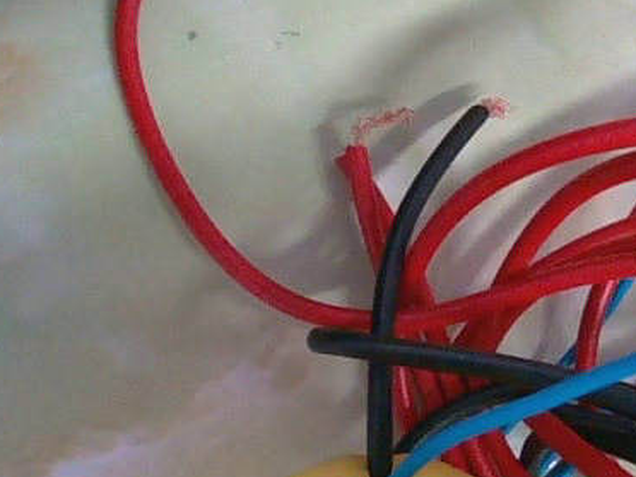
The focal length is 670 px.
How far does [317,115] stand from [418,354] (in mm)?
42

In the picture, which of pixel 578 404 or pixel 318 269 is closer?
pixel 578 404

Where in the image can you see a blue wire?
(630, 359)

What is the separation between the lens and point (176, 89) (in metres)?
0.10

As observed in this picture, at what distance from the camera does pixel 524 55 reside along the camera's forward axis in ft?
0.36

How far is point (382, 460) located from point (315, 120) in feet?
0.17

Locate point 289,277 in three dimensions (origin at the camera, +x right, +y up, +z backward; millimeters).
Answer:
(-4, -6, -103)

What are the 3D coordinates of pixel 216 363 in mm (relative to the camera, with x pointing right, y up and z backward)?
(-15, -19, -101)

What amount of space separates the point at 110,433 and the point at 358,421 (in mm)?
36

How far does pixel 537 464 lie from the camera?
0.335 feet

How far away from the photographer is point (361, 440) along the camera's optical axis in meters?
0.10

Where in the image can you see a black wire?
[376,395]

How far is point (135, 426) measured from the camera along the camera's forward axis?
0.324ft

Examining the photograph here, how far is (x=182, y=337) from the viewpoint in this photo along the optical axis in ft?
0.33

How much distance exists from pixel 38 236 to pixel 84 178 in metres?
0.01

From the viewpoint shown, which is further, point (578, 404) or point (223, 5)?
point (223, 5)

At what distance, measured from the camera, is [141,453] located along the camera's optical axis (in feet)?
0.32

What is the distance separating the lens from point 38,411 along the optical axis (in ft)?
0.32
